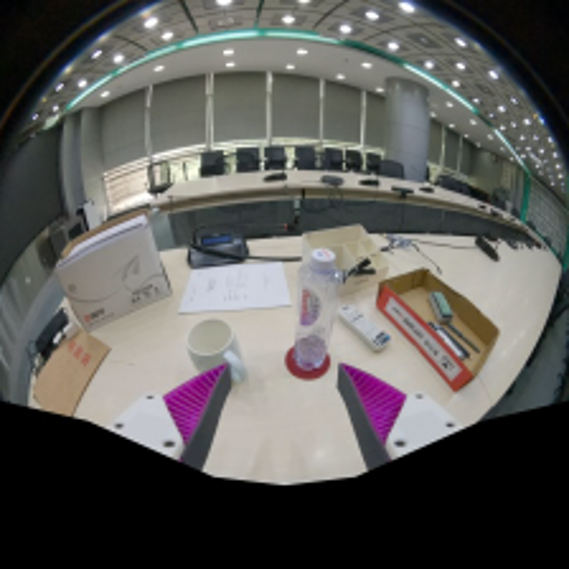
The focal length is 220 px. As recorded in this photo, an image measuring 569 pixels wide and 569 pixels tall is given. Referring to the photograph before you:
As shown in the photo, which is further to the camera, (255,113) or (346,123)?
(346,123)

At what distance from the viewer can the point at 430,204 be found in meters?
1.943

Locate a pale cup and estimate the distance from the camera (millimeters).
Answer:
(212, 341), 397 millimeters

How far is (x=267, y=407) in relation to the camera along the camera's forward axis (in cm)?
34.4

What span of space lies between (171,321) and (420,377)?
1.961 feet

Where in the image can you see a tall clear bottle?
(313,306)

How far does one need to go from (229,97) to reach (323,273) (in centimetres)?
539.1

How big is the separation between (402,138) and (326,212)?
3.095 meters

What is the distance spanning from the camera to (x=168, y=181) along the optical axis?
3.805m

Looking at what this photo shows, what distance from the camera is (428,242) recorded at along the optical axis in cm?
91.4

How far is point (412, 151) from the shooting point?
3.291m

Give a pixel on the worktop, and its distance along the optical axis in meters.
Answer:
(267, 344), 0.461 meters

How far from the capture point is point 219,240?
74.2 centimetres

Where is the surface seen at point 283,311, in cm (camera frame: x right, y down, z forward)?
(-0.7, 6.9, 54.4)

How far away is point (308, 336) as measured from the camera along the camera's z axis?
334mm

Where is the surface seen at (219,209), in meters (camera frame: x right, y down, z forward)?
(-0.632, -0.704, 1.976)

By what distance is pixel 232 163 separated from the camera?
4164mm

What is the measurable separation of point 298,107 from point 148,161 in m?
3.742

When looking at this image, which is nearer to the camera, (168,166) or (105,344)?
(105,344)

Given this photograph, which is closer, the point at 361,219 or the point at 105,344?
the point at 105,344

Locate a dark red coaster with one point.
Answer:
[298,372]
